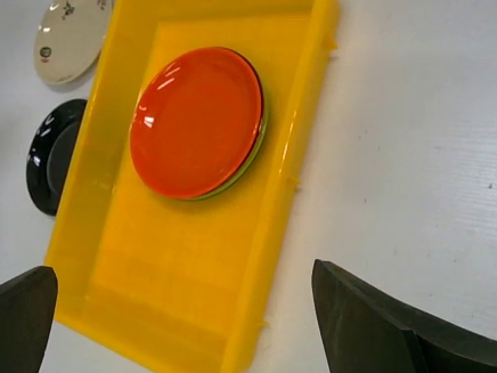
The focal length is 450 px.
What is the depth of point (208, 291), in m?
0.427
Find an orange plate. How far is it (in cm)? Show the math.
Pixel: (195, 123)
Opposite edges: (161, 193), (232, 50)
Apparent size = √((232 − 161)² + (193 − 50)²) = 160 px
Real size ≈ 14.9 cm
Distance from the camera = focal length × real size / apparent size = 450 × 14.9 / 160 = 41.9 cm
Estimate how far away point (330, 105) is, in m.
0.395
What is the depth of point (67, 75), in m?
0.604
